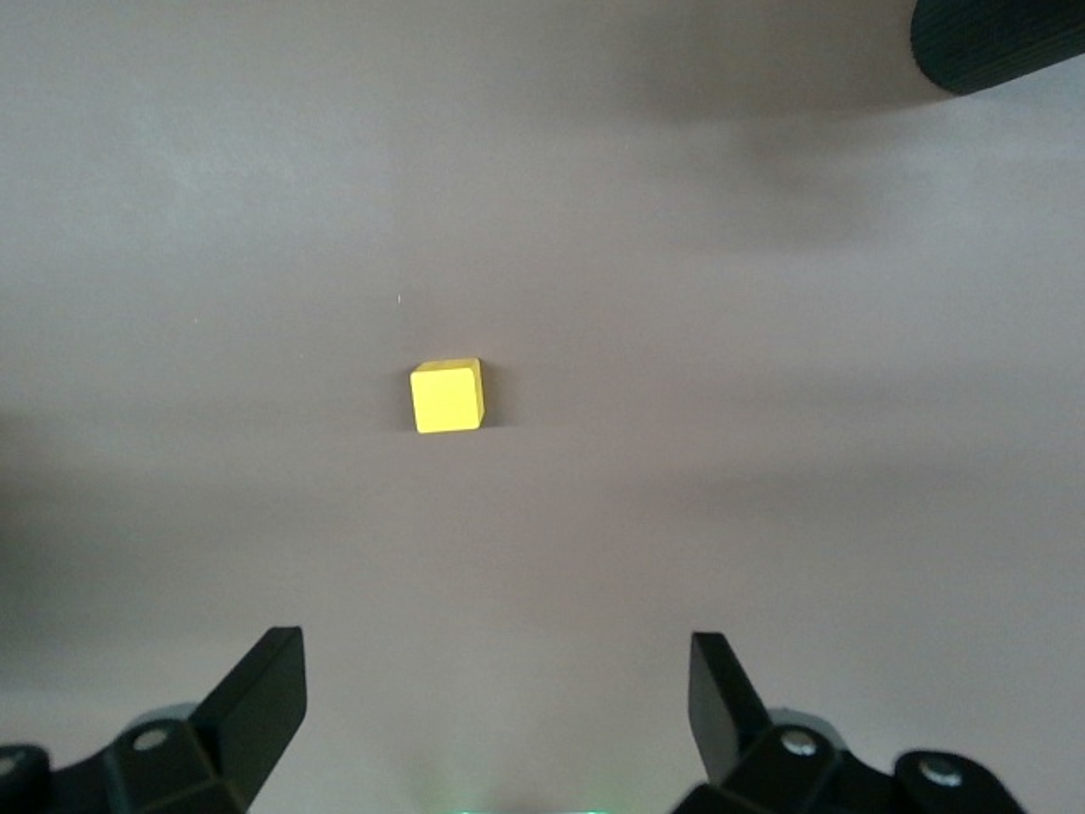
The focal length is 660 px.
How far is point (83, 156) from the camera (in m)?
0.513
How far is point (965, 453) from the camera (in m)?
0.575
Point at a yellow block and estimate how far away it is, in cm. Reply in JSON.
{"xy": [446, 389], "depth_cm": 50.8}
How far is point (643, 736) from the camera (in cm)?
64.9
